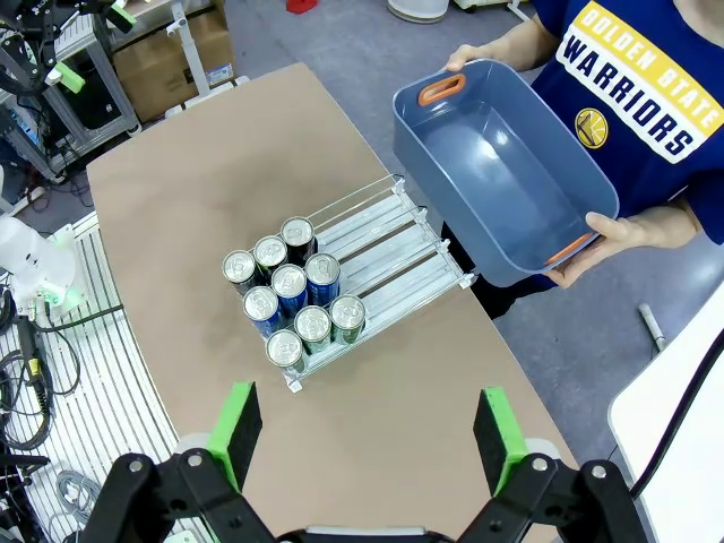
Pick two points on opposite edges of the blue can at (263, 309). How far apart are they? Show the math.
True size ≈ 4.7 cm
Opposite edges: (250, 318), (278, 301)
Size in pixels = sqrt((278 - 250)^2 + (318 - 301)^2) = 33 px
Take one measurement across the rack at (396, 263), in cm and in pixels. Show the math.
True size ≈ 26.1 cm
Opposite edges: (309, 216), (381, 331)
Size in pixels = sqrt((381 - 309)^2 + (331 - 216)^2) = 136 px
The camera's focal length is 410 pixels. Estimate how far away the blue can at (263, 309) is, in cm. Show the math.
Depth = focal length * true size / size in pixels = 410 * 4.7 / 33 = 58.4 cm
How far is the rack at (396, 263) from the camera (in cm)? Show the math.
Depth = focal length * true size / size in pixels = 410 * 26.1 / 136 = 78.7 cm
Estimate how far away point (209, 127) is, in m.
0.837
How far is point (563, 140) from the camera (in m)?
0.495
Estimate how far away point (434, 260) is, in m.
0.757
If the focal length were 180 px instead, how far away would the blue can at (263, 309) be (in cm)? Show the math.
Depth = focal length * true size / size in pixels = 180 * 4.7 / 33 = 25.6 cm
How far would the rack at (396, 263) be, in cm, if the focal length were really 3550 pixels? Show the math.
Depth = focal length * true size / size in pixels = 3550 * 26.1 / 136 = 681.3 cm
